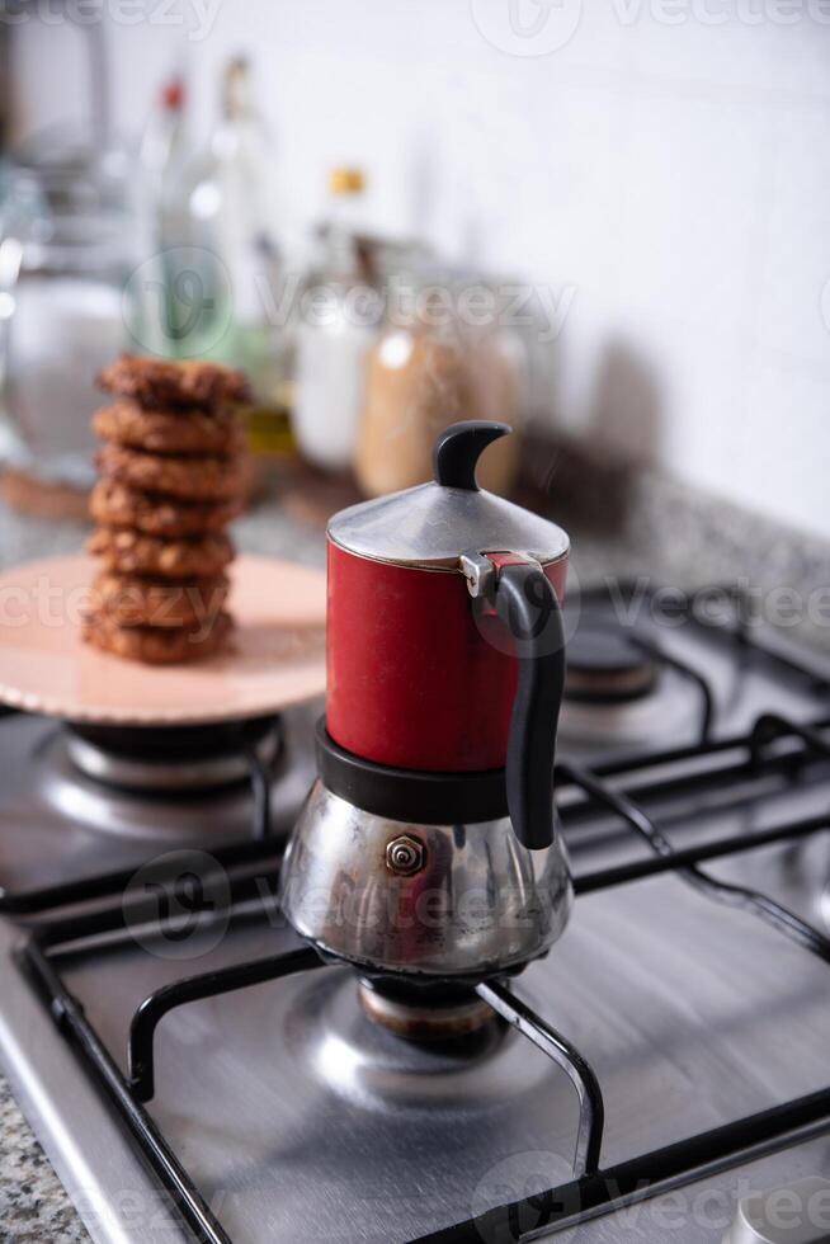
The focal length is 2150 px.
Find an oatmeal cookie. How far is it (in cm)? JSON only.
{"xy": [158, 512], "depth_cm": 98.3}
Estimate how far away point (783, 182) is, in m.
1.119
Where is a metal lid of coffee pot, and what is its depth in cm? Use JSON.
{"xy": [448, 514], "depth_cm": 75.8}
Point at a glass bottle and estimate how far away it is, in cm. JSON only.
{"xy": [226, 245], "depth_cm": 143.9}
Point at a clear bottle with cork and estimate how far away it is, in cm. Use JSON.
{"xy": [335, 330], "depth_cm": 128.6}
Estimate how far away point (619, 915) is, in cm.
90.4
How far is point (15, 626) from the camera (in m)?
1.006
